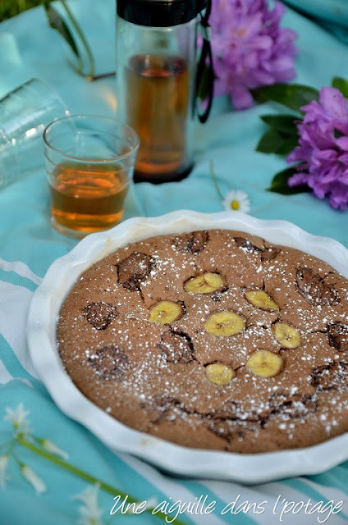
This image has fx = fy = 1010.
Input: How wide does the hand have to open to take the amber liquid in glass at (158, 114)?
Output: approximately 5.2 cm
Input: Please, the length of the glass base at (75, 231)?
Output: approximately 5.4 cm
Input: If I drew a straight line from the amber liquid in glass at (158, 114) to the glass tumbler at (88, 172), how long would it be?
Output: approximately 9.7 cm
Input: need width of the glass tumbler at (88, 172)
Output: approximately 7.0 cm
